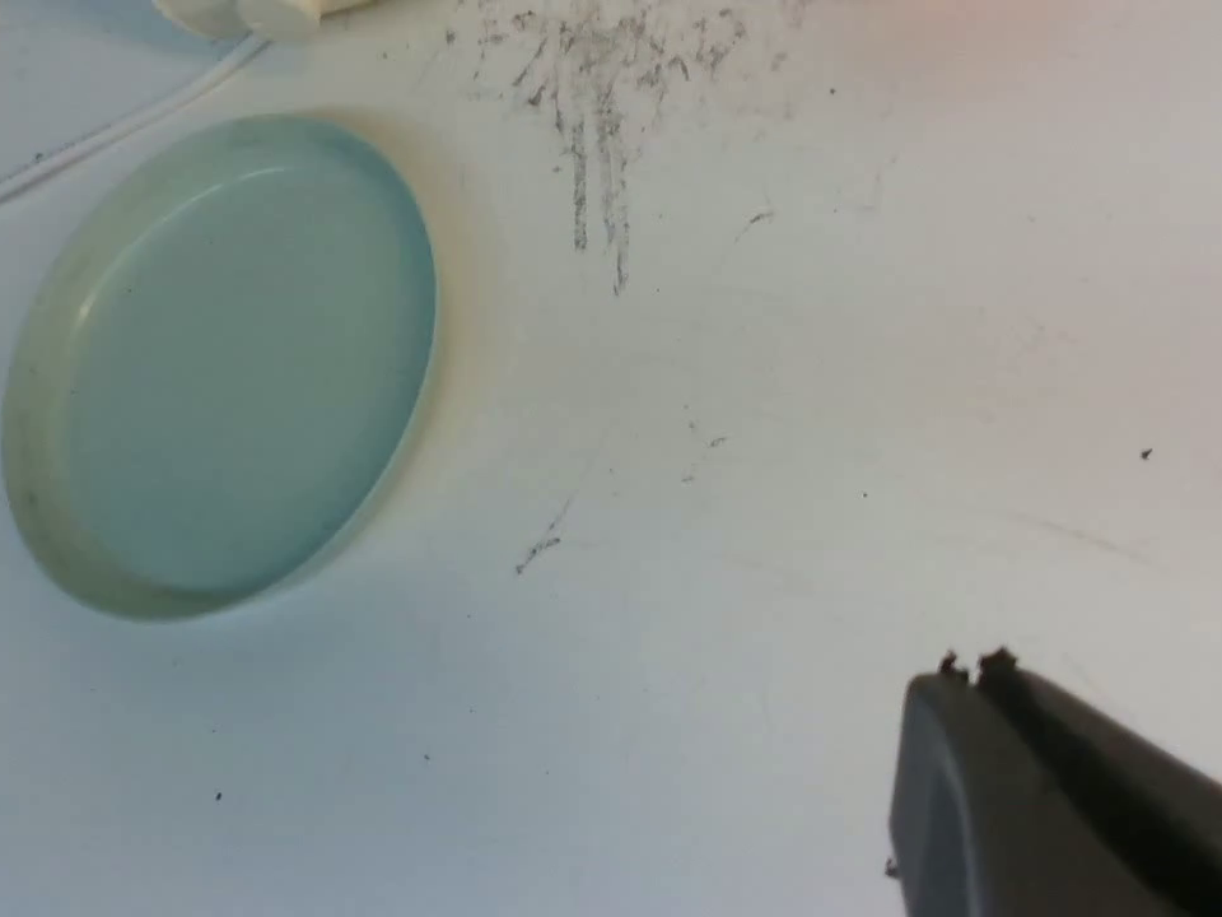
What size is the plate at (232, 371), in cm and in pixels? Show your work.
Real span ≈ 18.6 cm
Opposite edges: (131, 619), (310, 117)
Span in pixels = √((310 − 131)² + (619 − 117)²) = 533 px
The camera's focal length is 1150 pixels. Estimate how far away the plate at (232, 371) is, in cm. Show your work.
Distance from the camera = focal length × real span ÷ span in pixels = 1150 × 18.6 ÷ 533 = 40.1 cm
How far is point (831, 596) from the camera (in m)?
0.303
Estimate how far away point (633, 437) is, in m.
0.342
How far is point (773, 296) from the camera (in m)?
0.335
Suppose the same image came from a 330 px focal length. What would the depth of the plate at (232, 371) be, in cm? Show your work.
Distance from the camera = focal length × real span ÷ span in pixels = 330 × 18.6 ÷ 533 = 11.5 cm
